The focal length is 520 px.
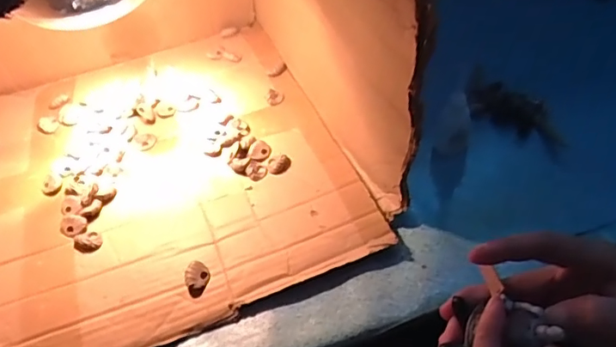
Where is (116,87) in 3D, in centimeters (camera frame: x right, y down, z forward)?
(-21.3, -9.6, 57.7)

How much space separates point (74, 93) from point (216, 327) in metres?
0.341

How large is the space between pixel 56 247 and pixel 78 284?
50 millimetres

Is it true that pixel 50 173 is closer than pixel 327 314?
No

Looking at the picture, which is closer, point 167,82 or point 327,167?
point 327,167

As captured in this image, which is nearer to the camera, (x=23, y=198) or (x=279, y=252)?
(x=279, y=252)

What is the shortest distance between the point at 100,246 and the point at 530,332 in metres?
0.342

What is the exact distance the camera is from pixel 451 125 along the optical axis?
48.8 cm

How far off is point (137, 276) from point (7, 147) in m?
0.235

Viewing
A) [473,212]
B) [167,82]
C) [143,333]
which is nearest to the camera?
[143,333]

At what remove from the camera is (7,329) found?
0.396m

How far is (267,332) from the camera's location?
39.6 cm

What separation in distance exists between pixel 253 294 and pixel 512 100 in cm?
32.0

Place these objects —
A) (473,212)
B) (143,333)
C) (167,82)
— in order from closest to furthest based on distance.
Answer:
(143,333), (473,212), (167,82)

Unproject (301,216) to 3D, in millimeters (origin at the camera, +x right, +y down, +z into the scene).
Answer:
(-6, 38, 454)

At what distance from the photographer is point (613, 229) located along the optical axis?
0.433m

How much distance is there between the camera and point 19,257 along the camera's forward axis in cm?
44.4

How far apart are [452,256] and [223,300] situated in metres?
0.187

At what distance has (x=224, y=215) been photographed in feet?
1.515

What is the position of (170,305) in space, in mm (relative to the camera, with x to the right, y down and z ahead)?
(-108, 104, 409)

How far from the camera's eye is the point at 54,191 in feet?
1.598

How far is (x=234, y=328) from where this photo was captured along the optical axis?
1.318 ft

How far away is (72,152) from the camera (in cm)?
52.0
